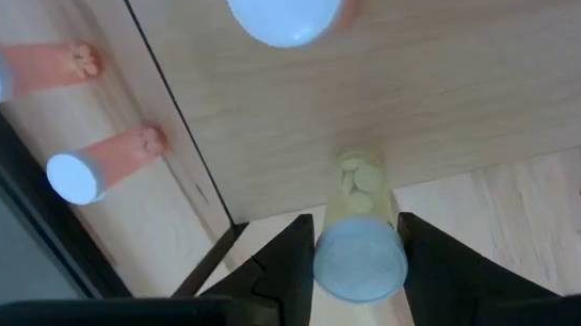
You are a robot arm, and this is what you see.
- If I put my fingers on the left side of the white round cap seen at 284,6, from the camera's view, are they between the white round cap seen at 284,6 and the pink-bodied bottle seen at 85,170?
- yes
- To get the pink-bodied bottle seen at 85,170 sharp after focusing on the white round cap seen at 284,6, would the focus have to move closer in?
- no
- Someone behind the camera is looking at the pink-bodied bottle seen at 85,170. Which way should they turn their head to see the white round cap seen at 284,6, left or right?
- right
- If you set aside whichever of the white round cap seen at 284,6 and the pink-bodied bottle seen at 85,170 is farther from the camera, is the pink-bodied bottle seen at 85,170 what remains?
- no
